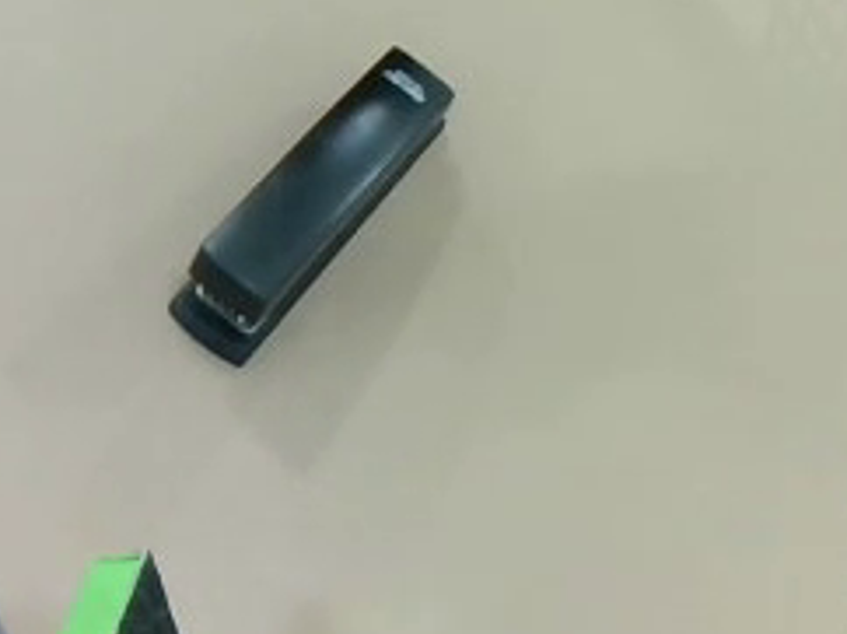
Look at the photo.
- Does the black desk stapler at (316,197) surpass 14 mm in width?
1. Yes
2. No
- 1
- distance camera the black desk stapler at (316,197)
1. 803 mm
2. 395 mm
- 2
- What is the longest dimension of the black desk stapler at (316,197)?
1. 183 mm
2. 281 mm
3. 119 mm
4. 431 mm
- 3
